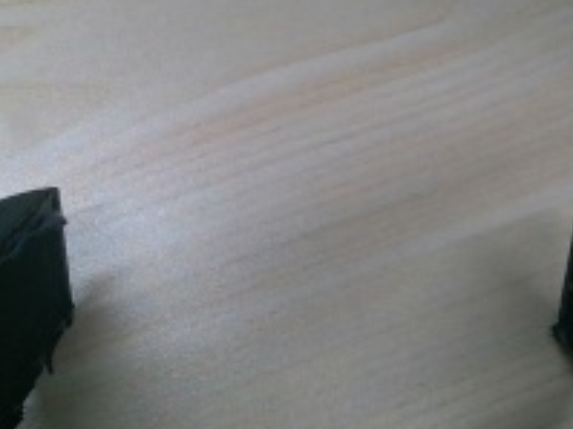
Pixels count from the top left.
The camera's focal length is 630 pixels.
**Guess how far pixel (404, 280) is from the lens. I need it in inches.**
4.3 inches.

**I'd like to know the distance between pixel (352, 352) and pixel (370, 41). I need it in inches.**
2.6 inches.

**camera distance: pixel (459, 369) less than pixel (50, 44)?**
Yes.

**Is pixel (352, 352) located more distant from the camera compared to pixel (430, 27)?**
No.

